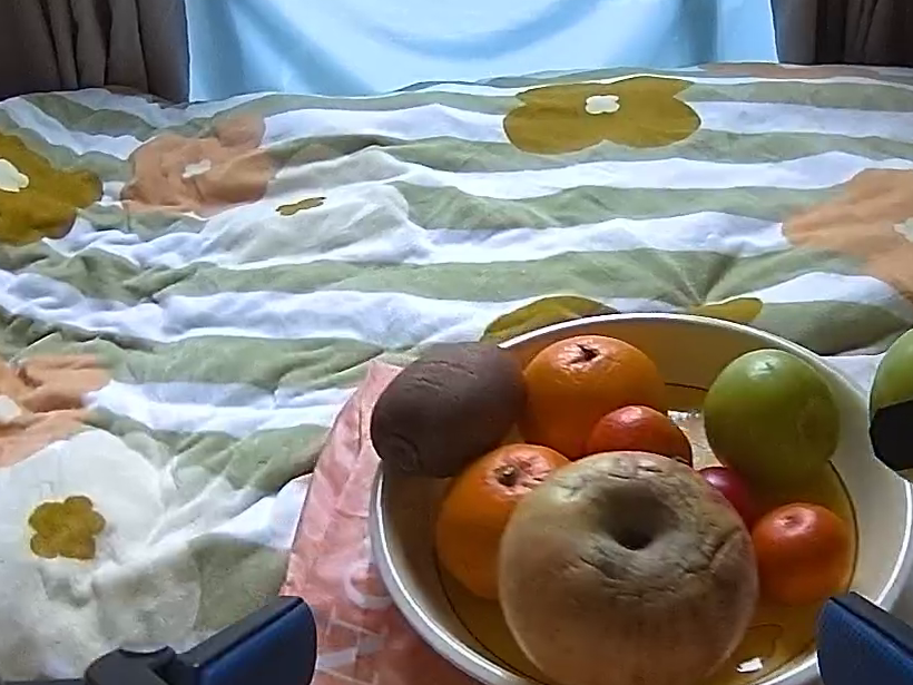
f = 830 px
(1) Compared with 70 mm, is the kiwi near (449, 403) wider?
Solution: no
(2) So if the nearly bowl near (492, 665) were to go to where the kiwi near (449, 403) is, what's that move in the camera's left/right, up/down and forward/back? (in millimetres) Roughly is fine.
Solution: left: 20 mm / up: 79 mm / forward: 56 mm
